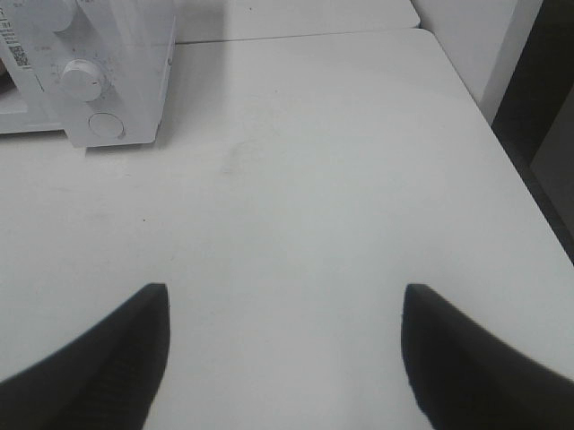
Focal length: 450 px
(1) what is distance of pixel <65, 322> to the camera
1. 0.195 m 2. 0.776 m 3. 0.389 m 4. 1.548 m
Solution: 3
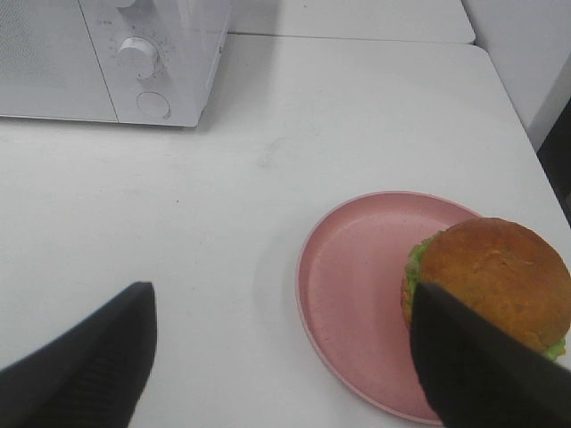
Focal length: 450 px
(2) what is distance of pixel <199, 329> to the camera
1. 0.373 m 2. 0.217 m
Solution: 1
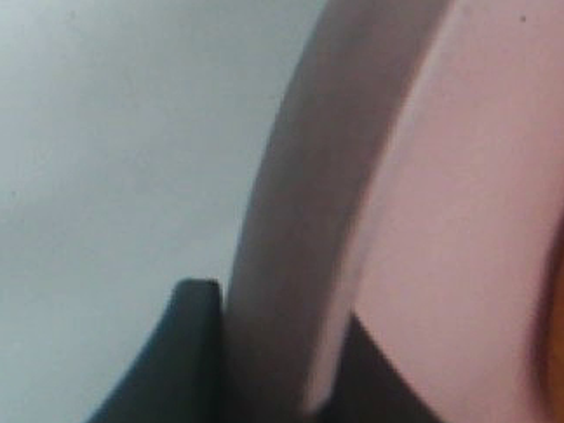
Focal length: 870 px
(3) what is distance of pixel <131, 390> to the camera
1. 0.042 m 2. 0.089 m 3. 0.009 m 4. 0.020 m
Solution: 2
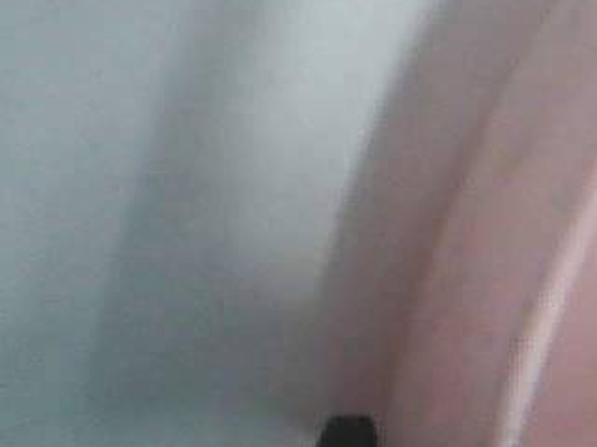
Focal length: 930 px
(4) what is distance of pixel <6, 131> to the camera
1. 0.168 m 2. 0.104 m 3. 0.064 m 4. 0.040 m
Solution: 2
